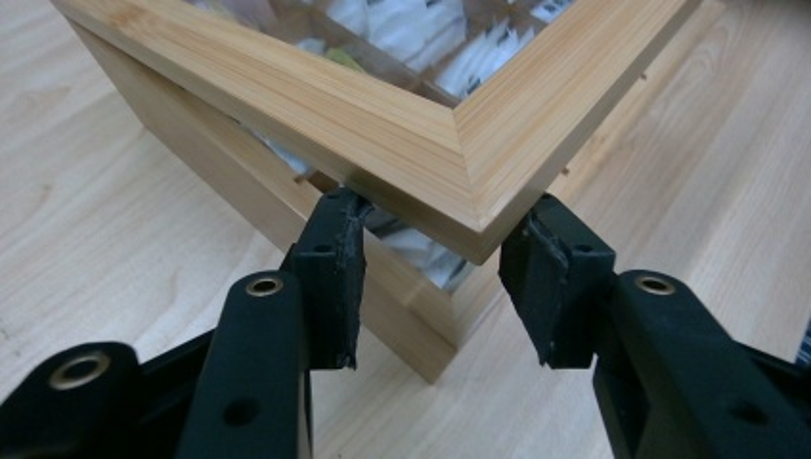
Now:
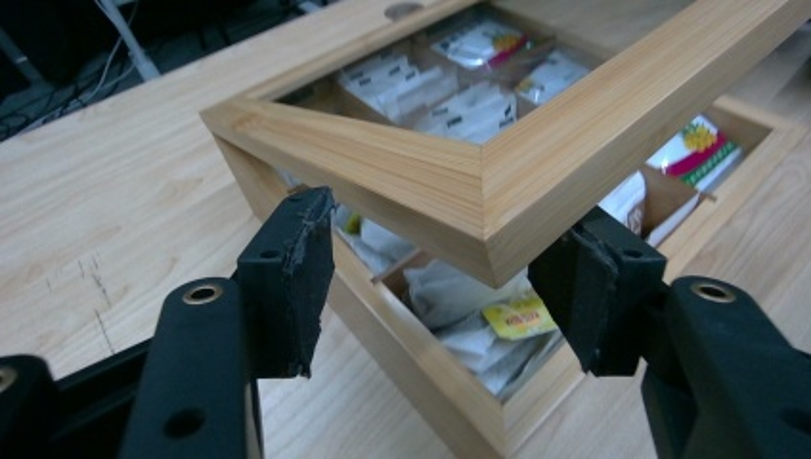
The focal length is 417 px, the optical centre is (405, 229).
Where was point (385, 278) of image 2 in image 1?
[310, 177]
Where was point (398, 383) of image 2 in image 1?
hidden
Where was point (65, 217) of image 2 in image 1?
out of view
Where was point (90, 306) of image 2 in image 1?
out of view
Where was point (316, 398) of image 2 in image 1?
hidden
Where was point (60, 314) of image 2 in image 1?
out of view
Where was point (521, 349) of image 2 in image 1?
hidden
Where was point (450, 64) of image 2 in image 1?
out of view
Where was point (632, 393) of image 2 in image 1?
hidden
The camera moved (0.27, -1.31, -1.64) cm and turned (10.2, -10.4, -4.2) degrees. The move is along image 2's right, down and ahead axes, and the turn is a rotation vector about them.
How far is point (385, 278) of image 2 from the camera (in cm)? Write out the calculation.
Same point in image 1: (310, 177)
Lens distortion: small
With the camera's turn undone = (310, 177) rotated by (-10.2, 10.4, 4.2) degrees = (389, 248)
Disparity in y = 248 − 278 = -30 px
Pixels from centre = 248 − 229 = 19 px
Depth = (focal length × move down − pixels from centre × move ahead) / disparity = (417 × (-1.31) − 19 × (-1.64)) / (-30) = (-546.27 − (-31.16)) / (-30) = -515.11 / (-30) = 17.2 cm
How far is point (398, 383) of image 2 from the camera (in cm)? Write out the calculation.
Same point in image 1: hidden, so can't triangulate
Depth by eye ≈ 20.5 cm
